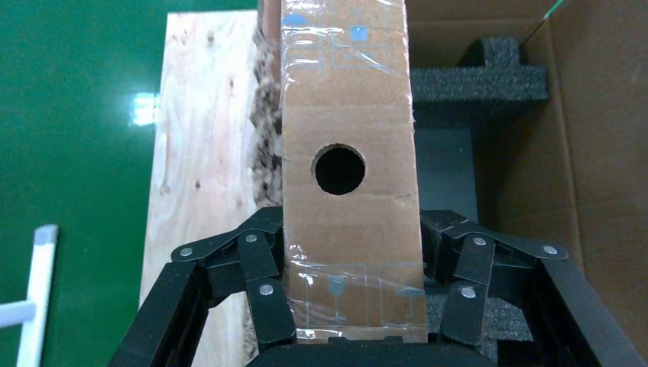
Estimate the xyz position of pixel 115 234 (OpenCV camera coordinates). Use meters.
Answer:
(-0.287, 0.064, 0.453)

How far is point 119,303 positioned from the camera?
446 millimetres

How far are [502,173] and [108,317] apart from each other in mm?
563

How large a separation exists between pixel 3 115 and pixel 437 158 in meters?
0.622

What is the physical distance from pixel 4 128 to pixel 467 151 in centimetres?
65.8

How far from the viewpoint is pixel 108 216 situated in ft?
1.494

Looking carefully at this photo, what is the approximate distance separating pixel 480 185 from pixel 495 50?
17.6 centimetres

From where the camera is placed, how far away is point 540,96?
14.28 inches

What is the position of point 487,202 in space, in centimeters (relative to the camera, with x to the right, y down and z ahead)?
(22.2, 2.1, 45.2)

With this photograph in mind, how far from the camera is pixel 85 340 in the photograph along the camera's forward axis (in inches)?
17.52

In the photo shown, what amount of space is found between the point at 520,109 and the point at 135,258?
52.4 cm

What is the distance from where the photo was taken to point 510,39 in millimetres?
388

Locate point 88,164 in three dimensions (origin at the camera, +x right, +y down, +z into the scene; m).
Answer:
(-0.332, -0.033, 0.463)

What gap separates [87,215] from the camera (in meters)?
0.458

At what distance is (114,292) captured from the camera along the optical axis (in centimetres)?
44.8

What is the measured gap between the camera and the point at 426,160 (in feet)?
1.505

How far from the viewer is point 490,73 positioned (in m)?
0.369

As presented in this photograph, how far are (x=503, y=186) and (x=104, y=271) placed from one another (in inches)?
21.58
